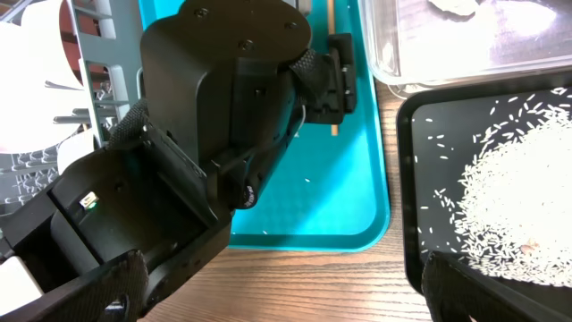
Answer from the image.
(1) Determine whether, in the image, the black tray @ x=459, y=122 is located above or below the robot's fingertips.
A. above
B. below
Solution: A.
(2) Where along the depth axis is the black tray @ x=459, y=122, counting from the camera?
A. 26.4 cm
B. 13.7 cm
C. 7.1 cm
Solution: A.
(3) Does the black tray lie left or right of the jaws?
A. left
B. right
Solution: B.
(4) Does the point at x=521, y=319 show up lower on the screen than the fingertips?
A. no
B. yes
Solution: B.
